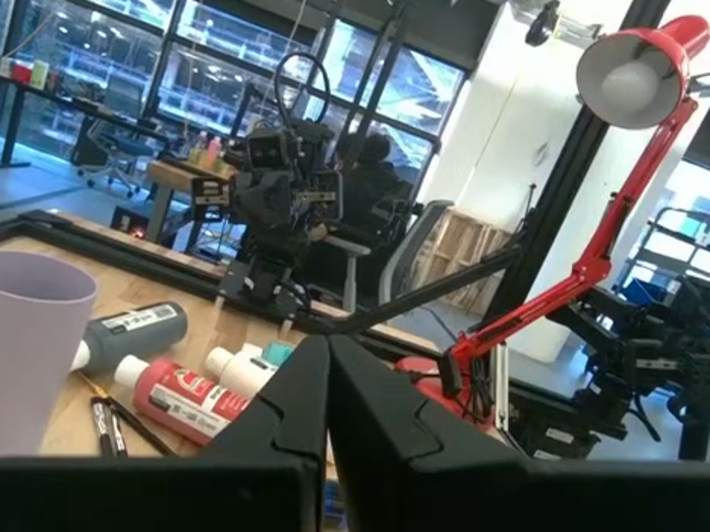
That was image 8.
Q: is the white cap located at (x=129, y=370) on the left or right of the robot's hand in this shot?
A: left
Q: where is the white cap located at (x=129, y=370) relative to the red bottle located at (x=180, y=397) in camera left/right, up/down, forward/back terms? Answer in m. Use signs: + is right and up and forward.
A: [-0.048, 0.018, 0.019]
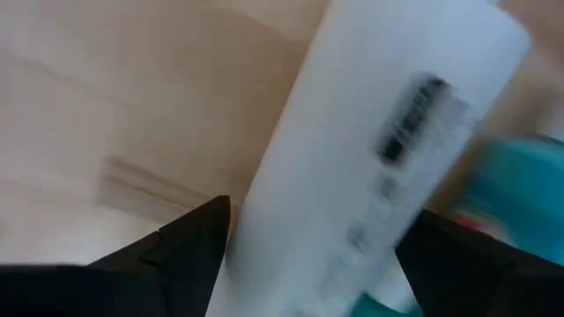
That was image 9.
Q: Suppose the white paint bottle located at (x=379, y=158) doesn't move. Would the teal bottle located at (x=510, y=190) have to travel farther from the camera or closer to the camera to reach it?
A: closer
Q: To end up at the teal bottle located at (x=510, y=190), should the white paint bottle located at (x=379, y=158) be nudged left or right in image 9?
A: right
